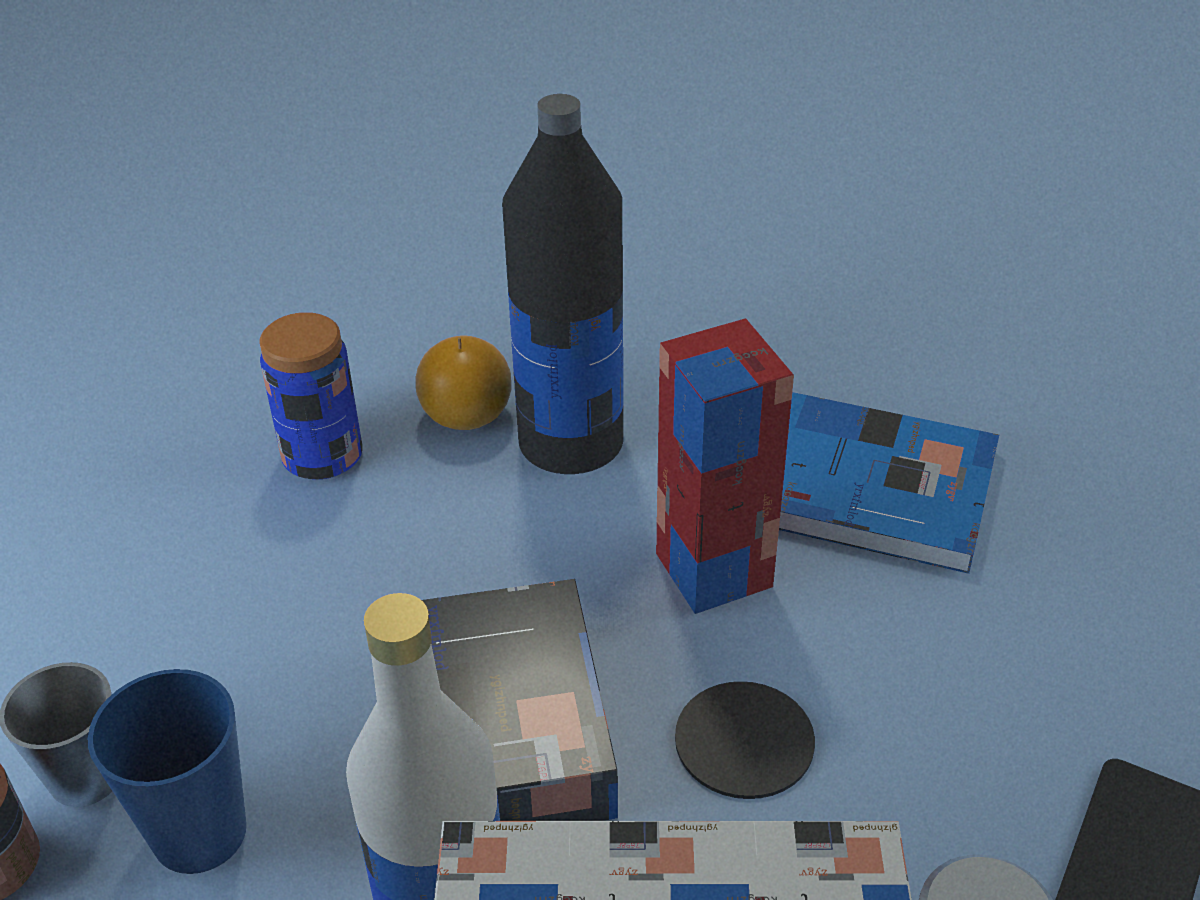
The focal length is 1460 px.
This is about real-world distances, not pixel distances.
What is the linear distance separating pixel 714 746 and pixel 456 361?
389mm

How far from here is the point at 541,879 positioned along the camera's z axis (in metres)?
0.576

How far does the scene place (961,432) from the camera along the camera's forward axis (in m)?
1.190

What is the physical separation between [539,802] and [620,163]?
815 mm

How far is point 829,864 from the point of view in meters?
0.579

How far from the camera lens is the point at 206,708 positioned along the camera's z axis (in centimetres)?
91.2

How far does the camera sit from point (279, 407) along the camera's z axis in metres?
1.137

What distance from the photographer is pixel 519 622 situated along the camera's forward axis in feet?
3.289

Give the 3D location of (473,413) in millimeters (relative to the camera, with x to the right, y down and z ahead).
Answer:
(-103, -30, 1192)

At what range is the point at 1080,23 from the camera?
176.4 centimetres

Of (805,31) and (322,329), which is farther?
(805,31)

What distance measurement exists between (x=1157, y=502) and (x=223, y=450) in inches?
29.85

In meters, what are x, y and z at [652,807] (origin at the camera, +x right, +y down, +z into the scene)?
(0.034, 0.233, 0.955)

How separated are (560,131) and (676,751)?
1.416 feet

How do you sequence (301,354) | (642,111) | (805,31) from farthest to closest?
(805,31)
(642,111)
(301,354)

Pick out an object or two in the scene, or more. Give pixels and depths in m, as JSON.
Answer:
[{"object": "coaster", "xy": [744, 740], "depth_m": 0.988}, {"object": "cup", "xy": [168, 745], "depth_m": 0.930}]

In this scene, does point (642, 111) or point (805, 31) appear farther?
point (805, 31)

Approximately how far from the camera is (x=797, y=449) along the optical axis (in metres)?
1.178
